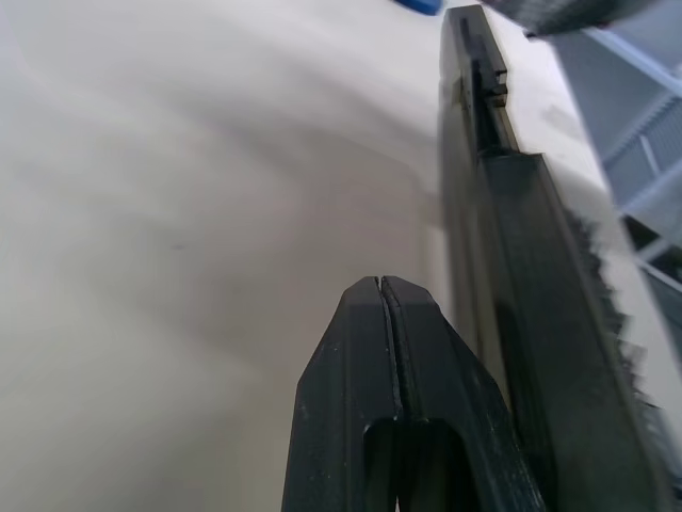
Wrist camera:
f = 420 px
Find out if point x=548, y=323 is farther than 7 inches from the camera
No
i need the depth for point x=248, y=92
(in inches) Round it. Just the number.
8
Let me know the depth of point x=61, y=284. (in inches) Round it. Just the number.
5
